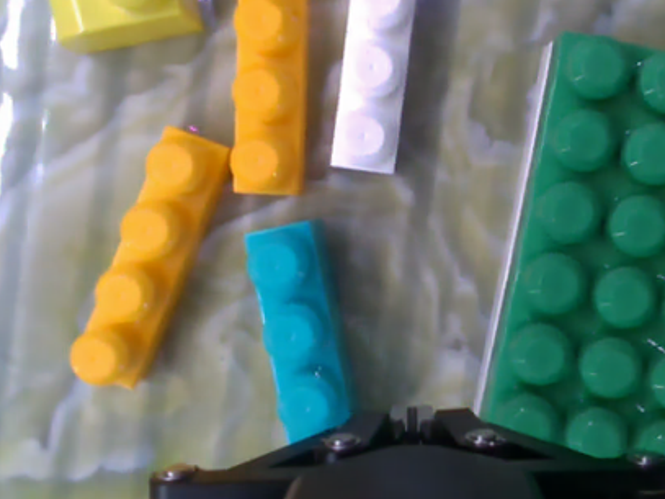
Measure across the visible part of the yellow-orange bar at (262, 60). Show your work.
True span ~ 3.2 cm
Opposite edges: (238, 60), (306, 62)
Span in the image = sqrt((306 - 238)**2 + (62 - 60)**2) = 68 px
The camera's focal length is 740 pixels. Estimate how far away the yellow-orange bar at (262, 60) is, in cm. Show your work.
Distance from the camera = focal length * true span / span in the image = 740 * 3.2 / 68 = 34.8 cm
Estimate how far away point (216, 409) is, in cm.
38.0
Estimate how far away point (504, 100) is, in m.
0.38
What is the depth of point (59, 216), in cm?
37.4
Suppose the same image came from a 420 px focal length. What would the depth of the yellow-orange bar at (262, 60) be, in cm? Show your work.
Distance from the camera = focal length * true span / span in the image = 420 * 3.2 / 68 = 19.8 cm
